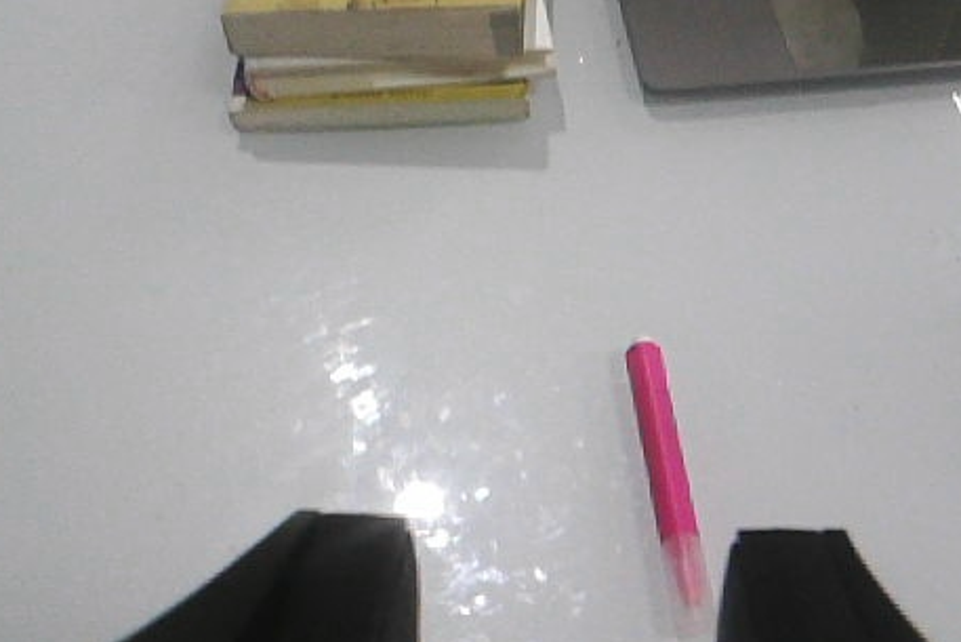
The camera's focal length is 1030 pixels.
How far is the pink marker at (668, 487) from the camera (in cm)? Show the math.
Real size: about 12.1 cm
Edges: (639, 340), (697, 626)
Size in pixels = sqrt((697 - 639)^2 + (626 - 340)^2) = 292 px
Distance from the camera = focal length * real size / size in pixels = 1030 * 12.1 / 292 = 42.7 cm
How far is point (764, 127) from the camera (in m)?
0.544
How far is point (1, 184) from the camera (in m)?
0.514
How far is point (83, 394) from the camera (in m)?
0.436
